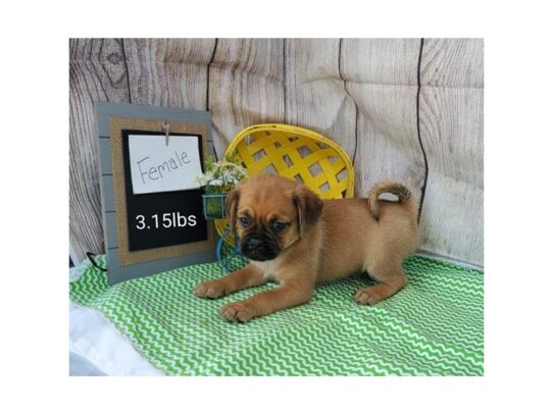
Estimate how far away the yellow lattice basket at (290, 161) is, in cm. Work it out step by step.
Endpoints: (230, 141), (355, 180)
Actual size: about 24.6 cm
Size in the image = sqrt((355 - 230)^2 + (180 - 141)^2) = 131 px
Focal length: about 400 px
Distance = focal length * actual size / size in the image = 400 * 24.6 / 131 = 75.1 cm
